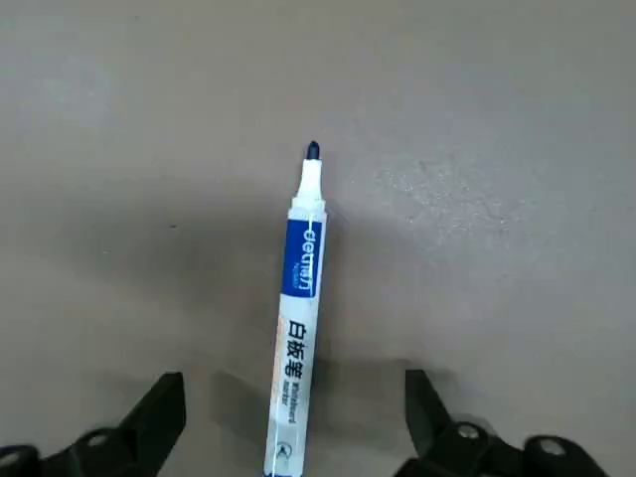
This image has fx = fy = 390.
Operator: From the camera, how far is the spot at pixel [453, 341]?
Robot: roughly 151 millimeters
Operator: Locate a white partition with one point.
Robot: not visible
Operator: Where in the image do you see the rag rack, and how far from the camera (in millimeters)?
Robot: not found
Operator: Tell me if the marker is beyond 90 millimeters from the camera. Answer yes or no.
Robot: yes
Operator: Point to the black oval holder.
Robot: no black oval holder in this image
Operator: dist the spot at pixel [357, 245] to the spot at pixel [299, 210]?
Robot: roughly 28 millimeters
